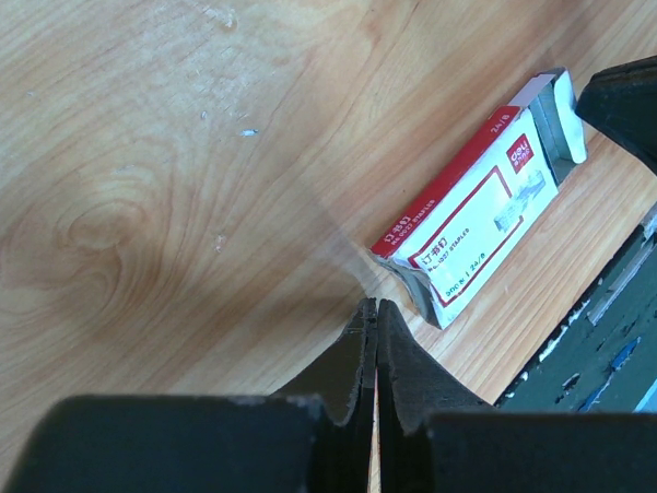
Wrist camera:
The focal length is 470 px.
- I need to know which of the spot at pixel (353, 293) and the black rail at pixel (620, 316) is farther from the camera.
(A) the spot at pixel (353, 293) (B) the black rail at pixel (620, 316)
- B
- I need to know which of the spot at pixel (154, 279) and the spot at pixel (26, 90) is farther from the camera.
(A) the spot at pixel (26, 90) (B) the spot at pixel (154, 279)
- B
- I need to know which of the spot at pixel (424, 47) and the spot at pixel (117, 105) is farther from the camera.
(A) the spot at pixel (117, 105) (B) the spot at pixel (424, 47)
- B
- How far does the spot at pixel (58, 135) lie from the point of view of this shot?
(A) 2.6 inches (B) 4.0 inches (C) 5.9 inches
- B
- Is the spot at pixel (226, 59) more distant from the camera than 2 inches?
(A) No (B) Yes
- B
